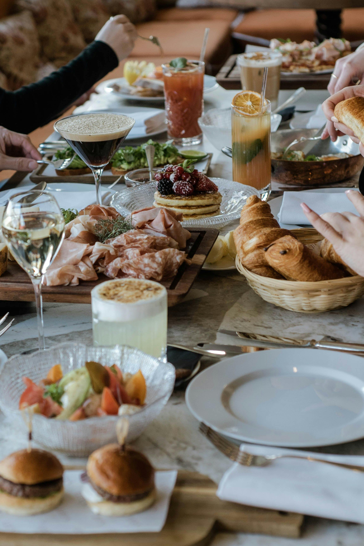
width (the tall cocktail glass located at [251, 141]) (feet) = 0.2
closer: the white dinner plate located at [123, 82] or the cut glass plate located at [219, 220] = cut glass plate
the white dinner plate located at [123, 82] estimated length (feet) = 0.9
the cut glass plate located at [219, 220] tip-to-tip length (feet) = 0.7
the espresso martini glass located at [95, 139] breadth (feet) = 0.3
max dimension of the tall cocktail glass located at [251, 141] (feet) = 0.5
